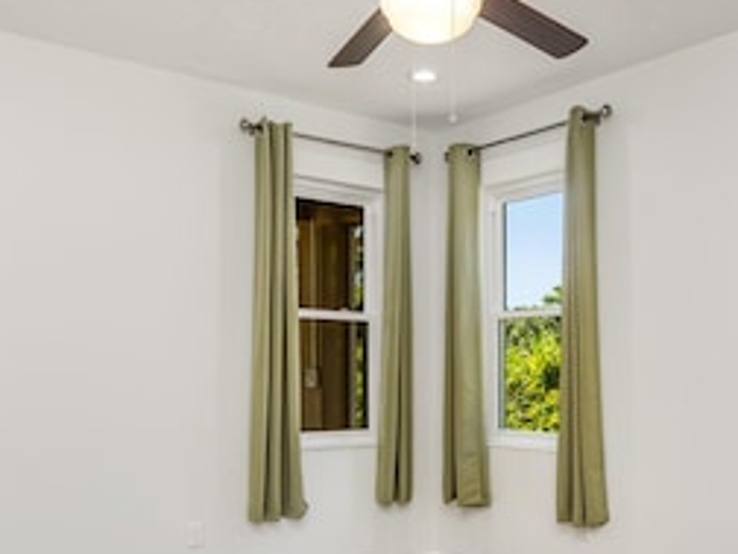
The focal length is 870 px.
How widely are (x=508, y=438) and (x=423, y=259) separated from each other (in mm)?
1267

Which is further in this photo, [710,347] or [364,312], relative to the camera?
[364,312]

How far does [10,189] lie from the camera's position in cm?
422

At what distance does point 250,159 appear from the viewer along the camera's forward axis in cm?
494

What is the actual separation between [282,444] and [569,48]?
2715mm

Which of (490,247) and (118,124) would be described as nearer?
(118,124)

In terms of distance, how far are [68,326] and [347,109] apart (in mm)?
2086

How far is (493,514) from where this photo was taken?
5097mm

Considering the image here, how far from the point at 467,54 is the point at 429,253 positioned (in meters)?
1.56

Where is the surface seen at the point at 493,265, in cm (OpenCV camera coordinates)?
(78, -6, 537)

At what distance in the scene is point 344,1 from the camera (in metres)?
3.79

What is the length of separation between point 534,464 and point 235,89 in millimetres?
2669

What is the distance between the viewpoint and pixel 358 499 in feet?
17.1

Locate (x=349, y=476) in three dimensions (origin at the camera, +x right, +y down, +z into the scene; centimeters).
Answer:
(-10, 121, 519)

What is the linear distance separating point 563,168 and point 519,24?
212 cm

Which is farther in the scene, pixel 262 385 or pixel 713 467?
pixel 262 385

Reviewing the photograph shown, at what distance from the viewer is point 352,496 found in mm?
5185

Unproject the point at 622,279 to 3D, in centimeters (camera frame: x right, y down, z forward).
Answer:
(132, 2, 445)

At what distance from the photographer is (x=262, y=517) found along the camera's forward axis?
4.67 m

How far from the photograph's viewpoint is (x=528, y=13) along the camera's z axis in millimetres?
2722

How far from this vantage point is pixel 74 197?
439cm
